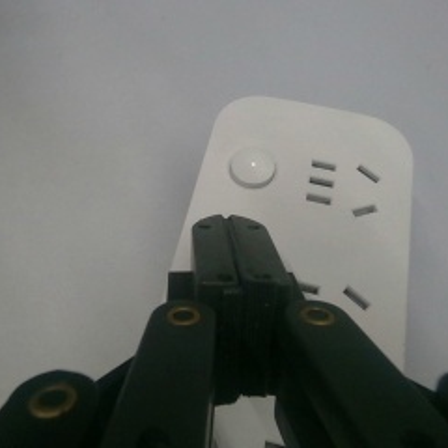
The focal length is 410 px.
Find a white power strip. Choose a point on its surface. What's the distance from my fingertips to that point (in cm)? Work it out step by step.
Where the fingertips would meet: at (214, 255), depth: about 11.2 cm
White power strip: at (307, 167), depth: about 13.1 cm
Forward = object depth - fingertip depth = 13.1 - 11.2 = 1.9 cm
Right of the fingertips: about 3.2 cm
Down from the fingertips: about -2.7 cm
Distance = sqrt(forward^2 + right^2 + down^2) = sqrt(1.9^2 + 3.2^2 + (-2.7)^2) = 4.6 cm
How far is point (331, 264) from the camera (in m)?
0.117
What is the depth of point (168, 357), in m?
0.060
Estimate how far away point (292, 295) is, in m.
0.074
